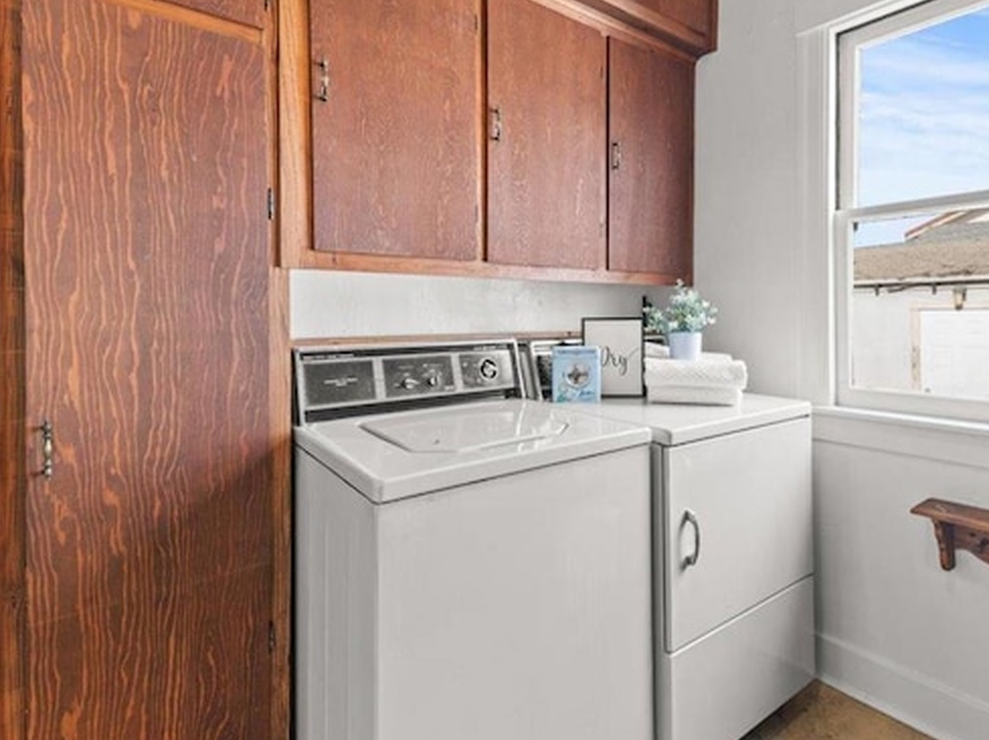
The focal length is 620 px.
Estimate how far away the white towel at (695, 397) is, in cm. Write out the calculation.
Edge pixels: (646, 394), (742, 397)
Actual size ≈ 29.2 cm
Size in the image = √((742 - 646)² + (397 - 394)²) = 96 px
Depth = focal length · actual size / size in the image = 620 · 29.2 / 96 = 188.6 cm
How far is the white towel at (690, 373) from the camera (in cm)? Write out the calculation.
Edge pixels: (644, 369), (747, 371)
Actual size ≈ 31.5 cm
Size in the image = √((747 - 644)² + (371 - 369)²) = 103 px
Depth = focal length · actual size / size in the image = 620 · 31.5 / 103 = 189.6 cm
